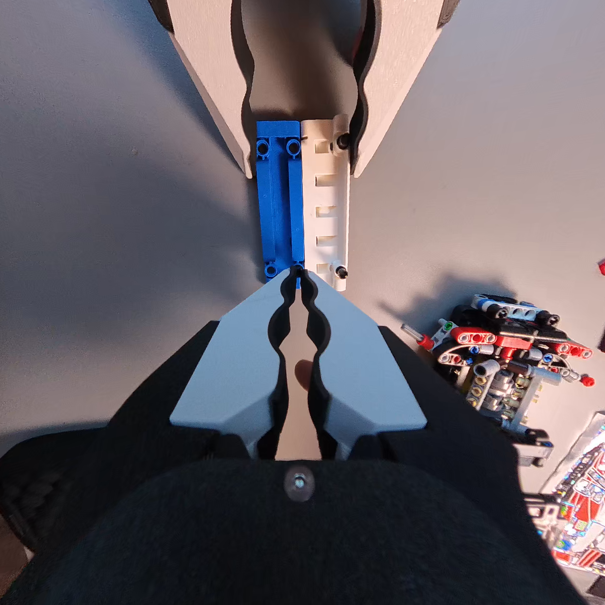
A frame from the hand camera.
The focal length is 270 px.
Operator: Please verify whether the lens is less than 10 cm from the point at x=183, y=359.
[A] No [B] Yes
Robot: B
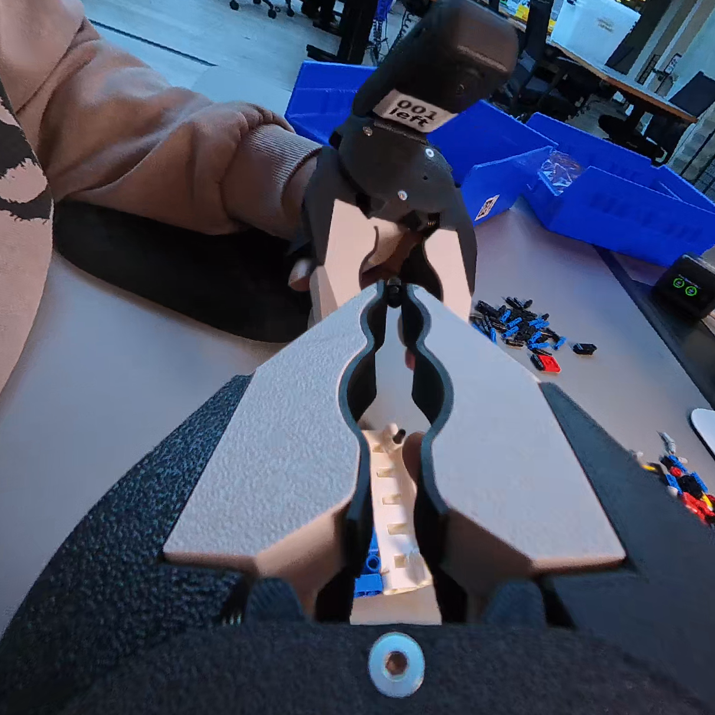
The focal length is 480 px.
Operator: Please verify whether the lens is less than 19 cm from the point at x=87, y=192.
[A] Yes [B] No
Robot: B
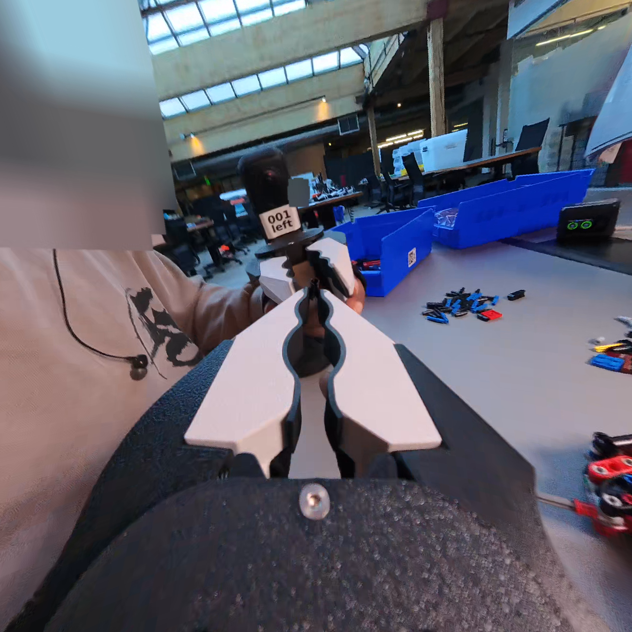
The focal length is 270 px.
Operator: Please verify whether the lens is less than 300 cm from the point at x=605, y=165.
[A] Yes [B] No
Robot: B
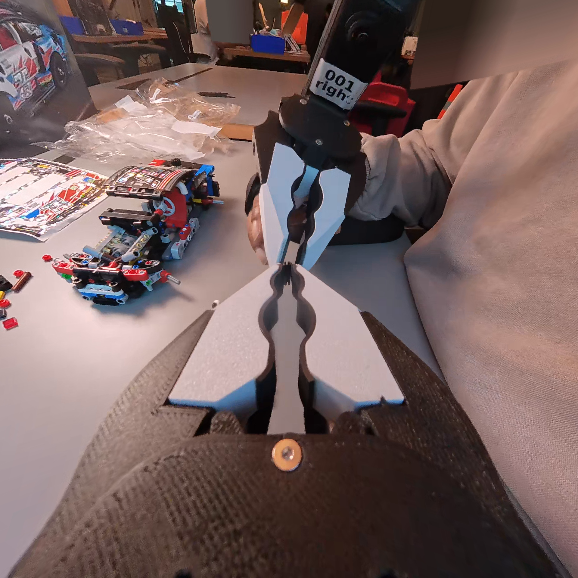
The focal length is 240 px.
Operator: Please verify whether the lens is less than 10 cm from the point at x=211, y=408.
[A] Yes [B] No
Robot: A
